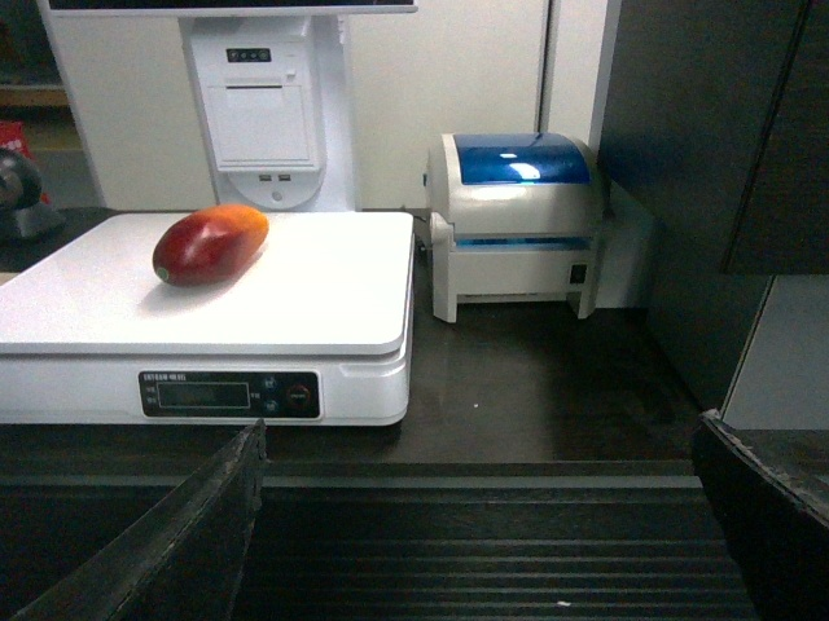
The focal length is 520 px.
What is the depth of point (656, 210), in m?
0.379
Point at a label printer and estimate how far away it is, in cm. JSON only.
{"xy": [517, 224], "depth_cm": 50.7}
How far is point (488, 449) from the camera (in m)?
0.400
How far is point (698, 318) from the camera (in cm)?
43.2
